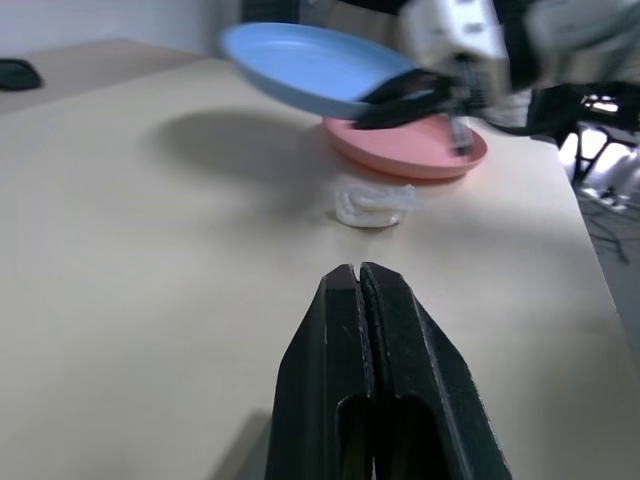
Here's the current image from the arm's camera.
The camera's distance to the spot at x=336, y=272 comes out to 9cm.
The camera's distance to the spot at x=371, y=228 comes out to 31cm.
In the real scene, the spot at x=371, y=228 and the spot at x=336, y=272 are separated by 23cm, point to point.
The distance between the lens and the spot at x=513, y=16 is 26cm.
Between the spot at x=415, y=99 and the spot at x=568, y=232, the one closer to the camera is the spot at x=415, y=99.
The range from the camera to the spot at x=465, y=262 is 29cm.
